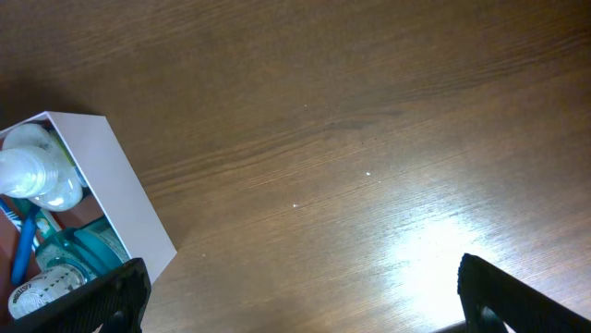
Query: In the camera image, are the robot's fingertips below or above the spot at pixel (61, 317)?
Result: above
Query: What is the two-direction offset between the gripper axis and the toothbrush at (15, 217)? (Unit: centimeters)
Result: left 32.7, down 12.9
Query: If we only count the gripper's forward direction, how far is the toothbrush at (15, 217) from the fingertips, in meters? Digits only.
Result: 0.217
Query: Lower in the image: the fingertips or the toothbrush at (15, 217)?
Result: the fingertips
